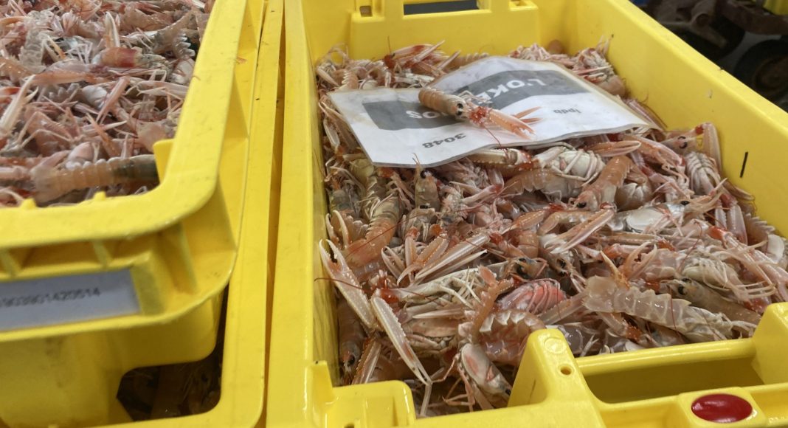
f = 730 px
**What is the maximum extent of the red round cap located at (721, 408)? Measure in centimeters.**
4.5 centimeters.

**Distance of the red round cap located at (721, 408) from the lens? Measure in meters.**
0.551 meters.

